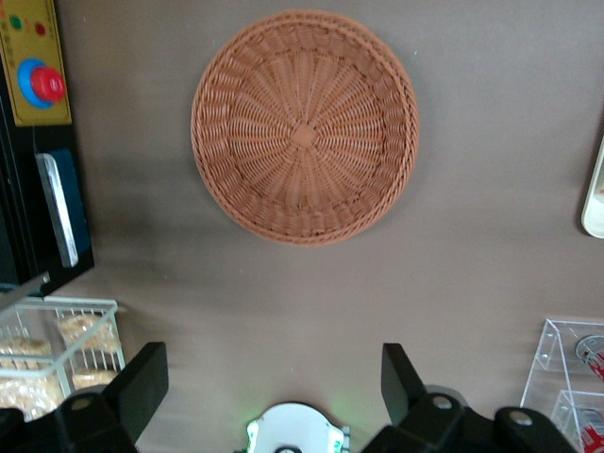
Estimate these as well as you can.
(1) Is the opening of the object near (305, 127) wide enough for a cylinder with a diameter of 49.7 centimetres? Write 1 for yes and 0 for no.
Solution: 0
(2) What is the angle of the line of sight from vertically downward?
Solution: roughly 21°
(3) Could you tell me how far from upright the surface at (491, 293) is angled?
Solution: roughly 90°
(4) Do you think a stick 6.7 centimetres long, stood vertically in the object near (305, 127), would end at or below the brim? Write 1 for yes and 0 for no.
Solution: 0
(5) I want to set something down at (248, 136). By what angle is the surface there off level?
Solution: roughly 2°
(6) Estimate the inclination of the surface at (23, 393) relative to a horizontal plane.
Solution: roughly 9°
